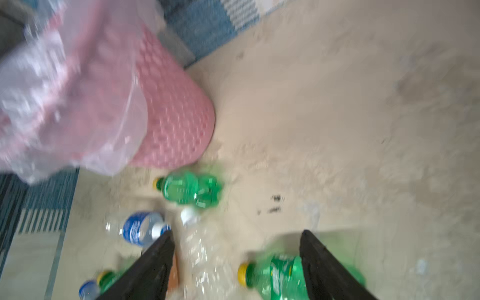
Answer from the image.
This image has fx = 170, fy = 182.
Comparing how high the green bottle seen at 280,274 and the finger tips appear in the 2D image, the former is lower.
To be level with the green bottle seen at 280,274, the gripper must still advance 5.6 cm.
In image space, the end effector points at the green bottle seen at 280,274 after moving down.
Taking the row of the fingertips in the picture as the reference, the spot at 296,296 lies below it.
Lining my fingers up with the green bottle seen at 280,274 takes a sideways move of 5.4 cm to the right.
